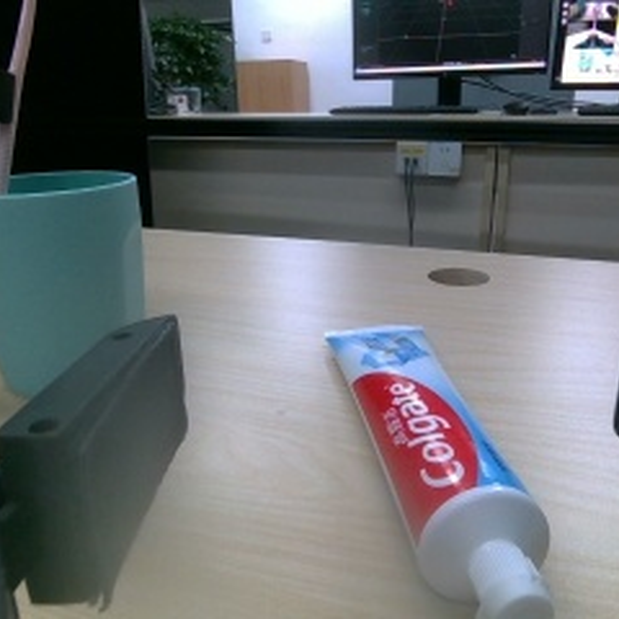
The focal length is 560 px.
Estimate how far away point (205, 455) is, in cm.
23.0
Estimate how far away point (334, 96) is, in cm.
306.0
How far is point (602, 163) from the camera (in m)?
1.34
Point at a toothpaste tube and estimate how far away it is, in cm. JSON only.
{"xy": [475, 522], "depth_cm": 14.8}
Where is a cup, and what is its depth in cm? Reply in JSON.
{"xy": [45, 238], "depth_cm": 23.9}
